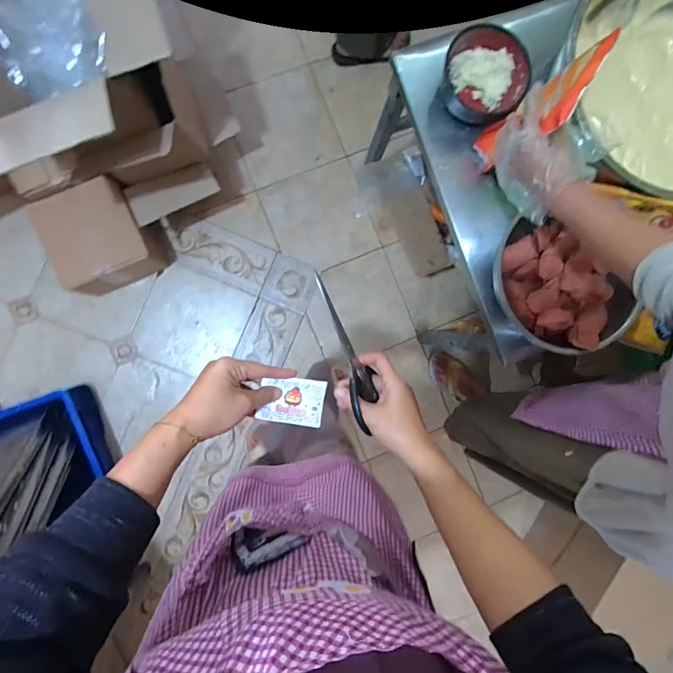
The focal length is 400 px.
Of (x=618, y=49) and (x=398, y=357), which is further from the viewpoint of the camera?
(x=398, y=357)

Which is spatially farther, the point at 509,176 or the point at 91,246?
the point at 91,246

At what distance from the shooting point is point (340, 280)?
4.284 feet

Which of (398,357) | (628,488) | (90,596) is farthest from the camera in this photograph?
(398,357)

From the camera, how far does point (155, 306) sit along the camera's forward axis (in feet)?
3.980

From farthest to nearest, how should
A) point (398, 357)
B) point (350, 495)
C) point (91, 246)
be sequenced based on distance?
point (398, 357)
point (91, 246)
point (350, 495)

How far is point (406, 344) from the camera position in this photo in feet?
4.334

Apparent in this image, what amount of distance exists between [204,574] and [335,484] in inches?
10.04

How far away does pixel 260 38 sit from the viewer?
1.239 meters

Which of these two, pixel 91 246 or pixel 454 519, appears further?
pixel 91 246

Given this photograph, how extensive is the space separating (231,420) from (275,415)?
69 millimetres

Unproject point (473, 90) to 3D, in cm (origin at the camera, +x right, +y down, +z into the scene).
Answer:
(24.5, -44.1, 71.8)

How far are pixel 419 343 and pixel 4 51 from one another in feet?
3.801

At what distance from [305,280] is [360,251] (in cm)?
20.1

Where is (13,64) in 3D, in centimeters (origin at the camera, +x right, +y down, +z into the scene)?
(-56.3, -47.5, 69.9)

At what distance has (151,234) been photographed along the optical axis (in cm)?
112.0

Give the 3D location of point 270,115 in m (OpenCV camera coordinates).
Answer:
(-0.205, -0.687, 1.248)

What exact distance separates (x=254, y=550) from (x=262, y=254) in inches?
37.48

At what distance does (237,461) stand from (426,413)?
0.618m

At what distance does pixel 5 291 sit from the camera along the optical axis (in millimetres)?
1183

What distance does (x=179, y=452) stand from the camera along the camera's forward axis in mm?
365

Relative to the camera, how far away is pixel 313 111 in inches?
50.00

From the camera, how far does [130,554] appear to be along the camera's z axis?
1.076 ft
